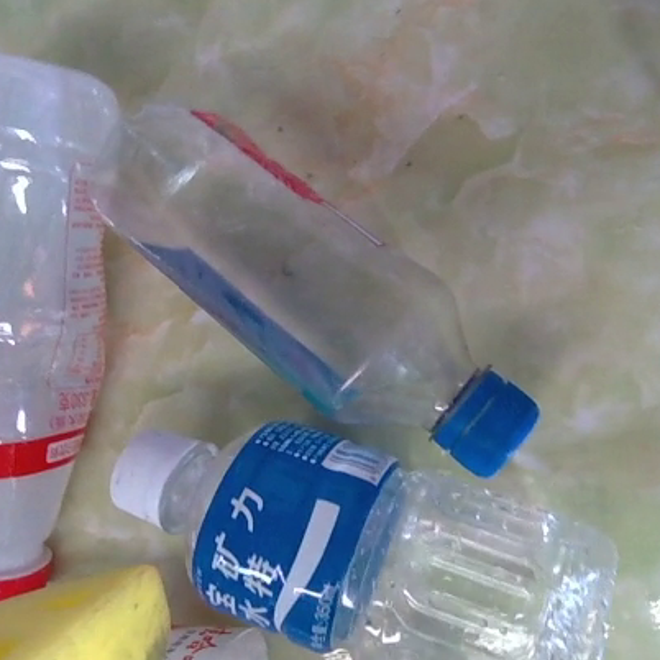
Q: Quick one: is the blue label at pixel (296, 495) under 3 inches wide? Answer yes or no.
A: yes
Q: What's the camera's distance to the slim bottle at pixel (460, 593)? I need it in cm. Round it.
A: 18 centimetres
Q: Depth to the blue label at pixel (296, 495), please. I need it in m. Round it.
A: 0.19 metres
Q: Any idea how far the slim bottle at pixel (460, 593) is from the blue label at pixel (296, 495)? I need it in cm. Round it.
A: 5 centimetres
